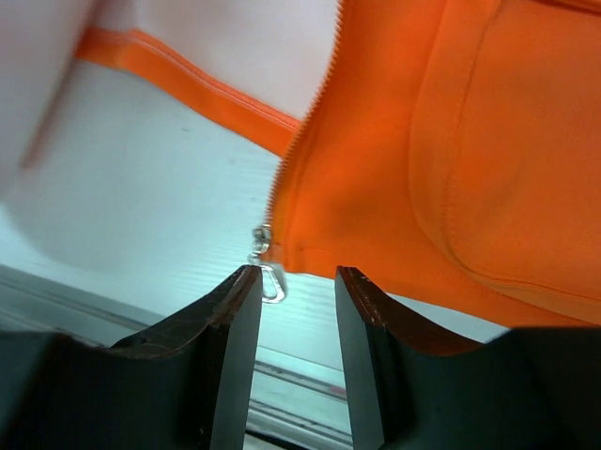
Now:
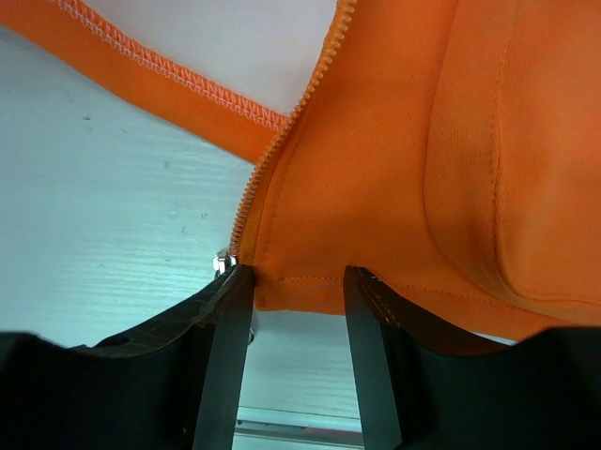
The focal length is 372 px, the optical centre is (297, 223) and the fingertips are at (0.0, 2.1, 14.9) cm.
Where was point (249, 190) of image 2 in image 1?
[276, 182]
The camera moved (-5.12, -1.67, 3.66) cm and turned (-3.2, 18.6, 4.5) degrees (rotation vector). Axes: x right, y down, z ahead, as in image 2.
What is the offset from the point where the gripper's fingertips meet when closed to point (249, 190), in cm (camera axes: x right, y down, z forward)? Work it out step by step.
Match in image 1: (276, 182)
Lens distortion: small
With the camera's turn undone = (276, 182) rotated by (3.2, -18.6, -4.5) degrees = (143, 164)
Shift in x = 143 - 249 = -106 px
Pixels from centre = 143 - 297 = -154 px
Depth = (focal length * move right - pixels from centre * move ahead) / shift = (372 * (-5.12) - (-154) * 3.66) / (-106) = (-1904.64 - (-563.64)) / (-106) = -1341 / (-106) = 12.7 cm
Right of the camera = (x - centre x) * depth / focal length = (249 - 297) * 12.7 / 372 = -1.6 cm
Down from the camera = (y - centre y) * depth / focal length = (190 - 223) * 12.7 / 372 = -1.1 cm
Offset = (right, down, depth) - fingertips = (-1.6, -1.1, 12.7) - (0.0, 2.1, 14.9) = (-1.6, -3.2, -2.2) cm
Between the fingers? no
